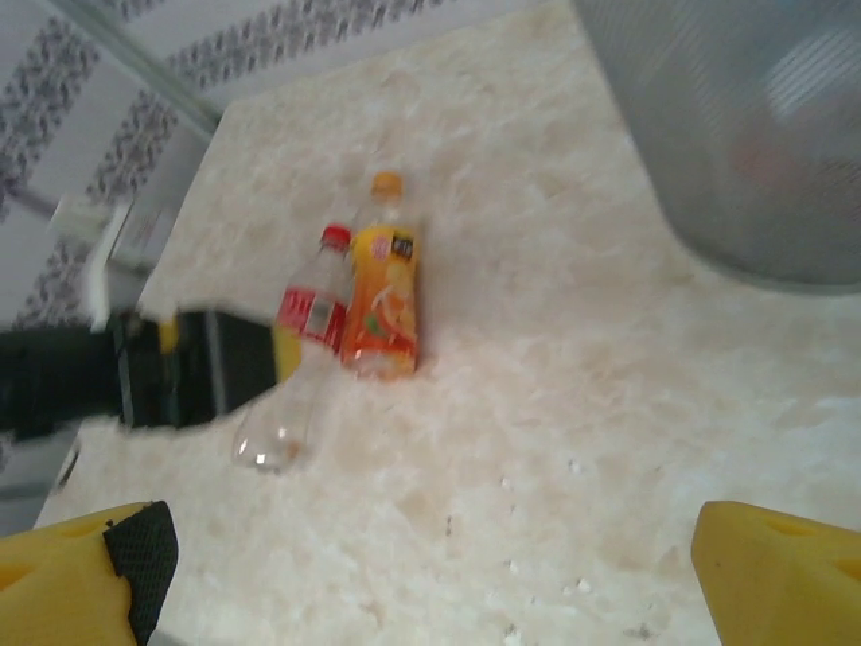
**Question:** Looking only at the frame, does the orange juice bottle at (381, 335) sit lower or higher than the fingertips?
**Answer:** In the frame, the orange juice bottle at (381, 335) appears higher than the fingertips.

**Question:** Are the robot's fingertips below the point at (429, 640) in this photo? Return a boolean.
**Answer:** False.

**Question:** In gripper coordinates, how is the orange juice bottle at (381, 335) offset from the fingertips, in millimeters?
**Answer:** It's 38 mm to the left, 114 mm down and 305 mm forward in the gripper's frame.

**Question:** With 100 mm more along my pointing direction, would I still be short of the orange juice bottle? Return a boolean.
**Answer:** true

